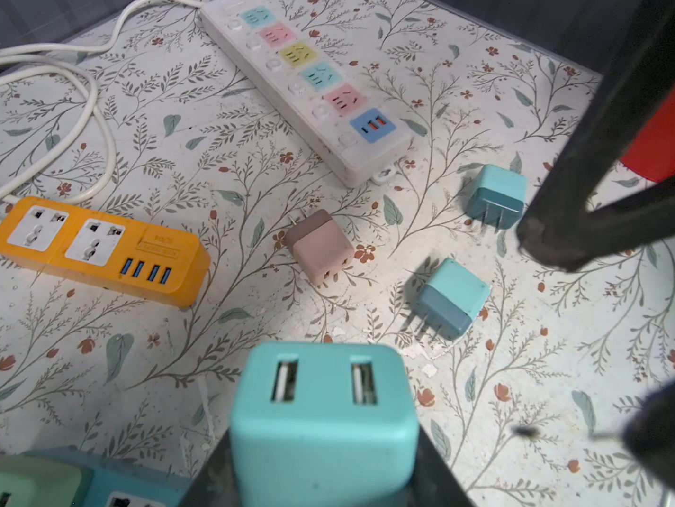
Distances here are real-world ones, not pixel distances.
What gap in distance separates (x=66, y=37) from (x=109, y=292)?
1.291ft

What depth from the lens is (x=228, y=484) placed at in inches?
2.74

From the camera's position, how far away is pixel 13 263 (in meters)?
0.258

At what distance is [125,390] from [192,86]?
0.309 m

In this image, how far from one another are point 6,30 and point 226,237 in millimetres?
397

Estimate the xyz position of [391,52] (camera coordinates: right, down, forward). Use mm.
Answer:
(69, -240, 408)

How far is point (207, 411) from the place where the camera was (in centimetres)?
22.4

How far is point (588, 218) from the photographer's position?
0.284 ft

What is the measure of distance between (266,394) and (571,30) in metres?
0.609

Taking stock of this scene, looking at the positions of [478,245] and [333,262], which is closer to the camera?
[333,262]

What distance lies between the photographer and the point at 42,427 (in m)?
0.211

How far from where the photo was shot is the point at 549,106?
1.245ft

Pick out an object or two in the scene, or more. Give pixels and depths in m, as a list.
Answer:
- teal USB charger (325,430): 0.066 m

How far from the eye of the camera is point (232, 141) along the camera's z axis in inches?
12.98

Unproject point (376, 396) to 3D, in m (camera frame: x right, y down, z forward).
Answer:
(0.009, 0.030, 0.073)

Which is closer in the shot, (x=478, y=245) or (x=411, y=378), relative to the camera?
(x=411, y=378)

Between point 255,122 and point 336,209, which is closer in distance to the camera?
point 336,209

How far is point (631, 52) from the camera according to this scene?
71 mm
